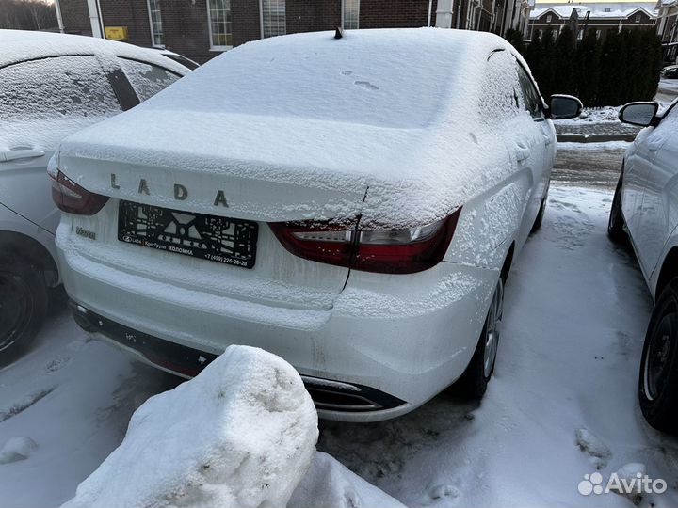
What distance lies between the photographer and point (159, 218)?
70.4 inches

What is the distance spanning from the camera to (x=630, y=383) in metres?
2.54

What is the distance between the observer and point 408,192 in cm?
149

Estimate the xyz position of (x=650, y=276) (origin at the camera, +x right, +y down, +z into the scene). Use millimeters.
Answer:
(1663, 118, 2674)

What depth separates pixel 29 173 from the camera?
2629mm

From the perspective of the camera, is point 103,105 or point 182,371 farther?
point 103,105

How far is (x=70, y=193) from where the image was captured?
2.00 metres

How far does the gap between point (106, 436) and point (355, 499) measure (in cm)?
122

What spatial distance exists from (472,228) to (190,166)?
978 mm

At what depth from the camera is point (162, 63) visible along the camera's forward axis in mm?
3703

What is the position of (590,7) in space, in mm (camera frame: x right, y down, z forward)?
(34711, -34062, 68938)

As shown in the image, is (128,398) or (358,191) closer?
(358,191)

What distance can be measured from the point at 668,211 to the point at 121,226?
2.56m

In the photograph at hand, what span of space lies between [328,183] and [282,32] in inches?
726

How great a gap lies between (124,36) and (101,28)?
1.22m

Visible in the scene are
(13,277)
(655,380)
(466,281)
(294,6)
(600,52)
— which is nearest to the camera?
(466,281)

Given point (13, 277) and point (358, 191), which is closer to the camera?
point (358, 191)

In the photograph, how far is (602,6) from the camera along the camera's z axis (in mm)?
69875

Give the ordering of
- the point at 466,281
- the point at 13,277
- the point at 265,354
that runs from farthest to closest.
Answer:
1. the point at 13,277
2. the point at 466,281
3. the point at 265,354

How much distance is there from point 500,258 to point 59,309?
272 cm

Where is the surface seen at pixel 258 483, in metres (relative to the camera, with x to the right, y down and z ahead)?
(-0.20, 0.56, 1.23)

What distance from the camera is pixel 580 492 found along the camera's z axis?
189cm

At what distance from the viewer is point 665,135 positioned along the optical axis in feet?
10.2
